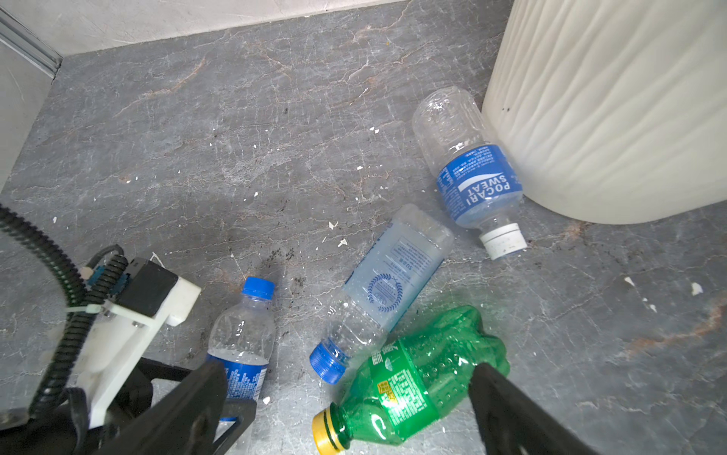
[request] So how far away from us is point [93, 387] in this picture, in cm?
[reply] 15.8 centimetres.
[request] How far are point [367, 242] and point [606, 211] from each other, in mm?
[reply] 215 millimetres.
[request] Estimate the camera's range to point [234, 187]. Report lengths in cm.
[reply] 34.1 centimetres.
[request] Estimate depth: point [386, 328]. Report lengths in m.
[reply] 0.208 metres.
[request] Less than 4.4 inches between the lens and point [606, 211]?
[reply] No.
